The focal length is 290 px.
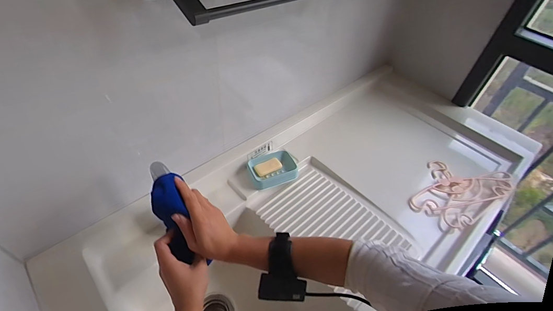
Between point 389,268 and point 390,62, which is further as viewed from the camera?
point 390,62

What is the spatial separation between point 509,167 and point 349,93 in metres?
0.579

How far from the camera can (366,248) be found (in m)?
0.413

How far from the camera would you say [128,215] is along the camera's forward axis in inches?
25.61

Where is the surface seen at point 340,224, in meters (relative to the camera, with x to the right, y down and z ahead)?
(0.166, 0.179, 0.768)

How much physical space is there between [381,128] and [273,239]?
82.6 cm

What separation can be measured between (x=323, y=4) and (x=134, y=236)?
97.7 centimetres

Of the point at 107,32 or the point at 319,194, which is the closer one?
the point at 107,32

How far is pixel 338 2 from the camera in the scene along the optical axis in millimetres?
1026

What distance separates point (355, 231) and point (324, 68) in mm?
736

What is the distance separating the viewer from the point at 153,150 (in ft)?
2.268

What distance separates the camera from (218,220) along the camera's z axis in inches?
18.49

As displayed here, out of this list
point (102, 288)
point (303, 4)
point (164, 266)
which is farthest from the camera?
point (303, 4)

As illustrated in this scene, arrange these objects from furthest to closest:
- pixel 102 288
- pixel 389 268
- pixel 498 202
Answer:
1. pixel 498 202
2. pixel 102 288
3. pixel 389 268

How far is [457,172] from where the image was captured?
112.0 cm

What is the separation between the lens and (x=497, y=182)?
79.8cm

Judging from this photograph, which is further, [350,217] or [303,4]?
[303,4]

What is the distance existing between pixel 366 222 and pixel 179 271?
481 millimetres

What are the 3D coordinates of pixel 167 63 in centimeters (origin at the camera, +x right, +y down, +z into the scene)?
(-25.1, -21.2, 67.9)

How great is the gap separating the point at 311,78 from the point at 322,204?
0.704 m

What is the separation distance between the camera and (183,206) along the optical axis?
44.8cm

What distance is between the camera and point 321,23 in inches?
44.46

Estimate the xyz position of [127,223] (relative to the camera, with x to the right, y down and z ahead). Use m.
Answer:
(-0.327, 0.150, 0.648)
